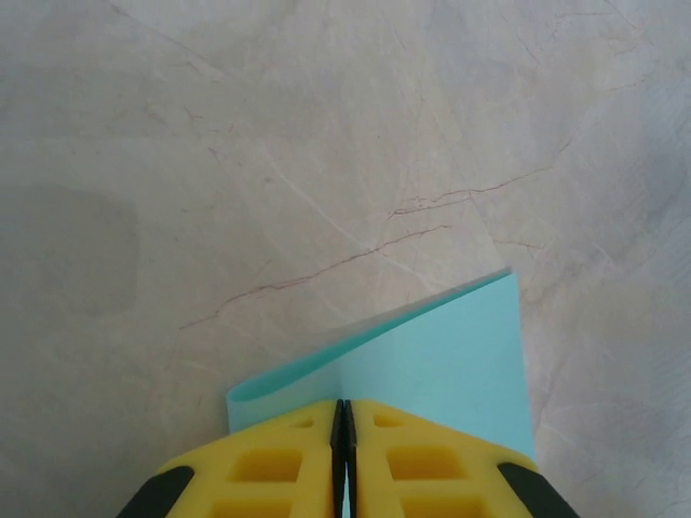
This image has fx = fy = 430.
Check: the surface at <532, 223> nearer than 270 mm to camera? Answer yes or no.
Yes.
Tell which is farther away: the surface at <570, 314> or the surface at <262, 189>. Reply in plain English.
It's the surface at <570, 314>.
What distance is the surface at <556, 187> from the camera at? A rough figure will do. Reply in plain English.
The camera is 145 mm from the surface at <556, 187>.
Tell me how far into the scene the surface at <617, 351> sits, measured from the camera. A rough figure will do. Reply in plain English.
Depth: 173 mm.
I need to know which of the surface at <102, 48> and the surface at <663, 437> is farther from the camera. Reply in plain English.
The surface at <663, 437> is deeper.
Between the surface at <556, 187> and the surface at <570, 314>, what's the distance? A rough figure will do. Reply in plain English.
Best guess: 46 mm.
